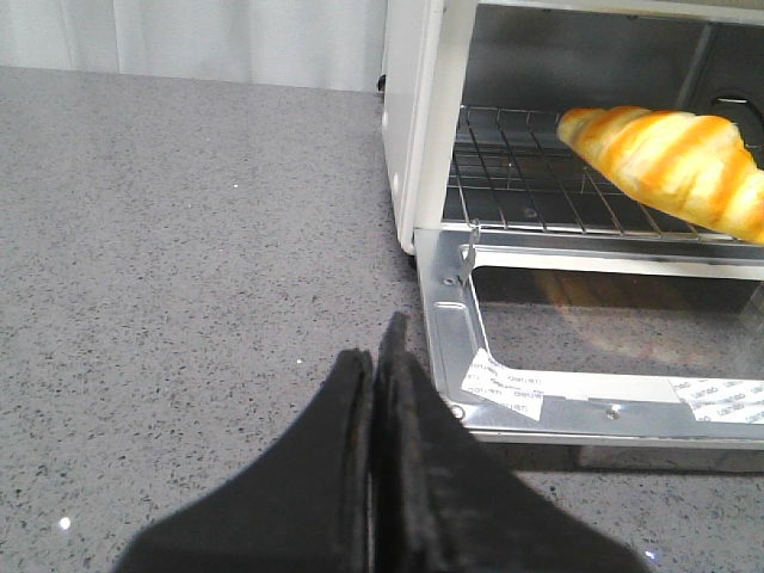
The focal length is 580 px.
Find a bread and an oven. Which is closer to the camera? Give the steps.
Bread: pixel (685, 164), depth ≈ 34.3 cm
Oven: pixel (595, 321), depth ≈ 38.7 cm
Depths: 34.3 < 38.7
Closer: bread
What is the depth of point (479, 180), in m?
0.481
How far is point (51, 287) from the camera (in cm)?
37.2
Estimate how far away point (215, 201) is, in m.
0.479
